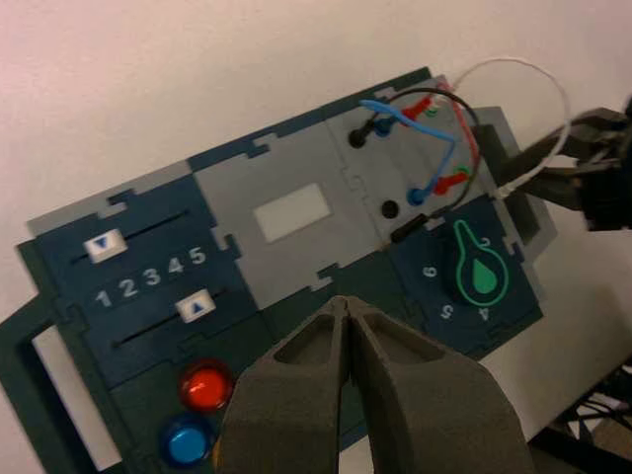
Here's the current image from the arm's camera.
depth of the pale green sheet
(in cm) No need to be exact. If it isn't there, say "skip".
skip
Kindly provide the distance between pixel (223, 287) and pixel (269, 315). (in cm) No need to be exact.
approx. 3 centimetres
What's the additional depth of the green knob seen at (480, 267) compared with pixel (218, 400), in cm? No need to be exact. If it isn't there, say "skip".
approx. 4 centimetres
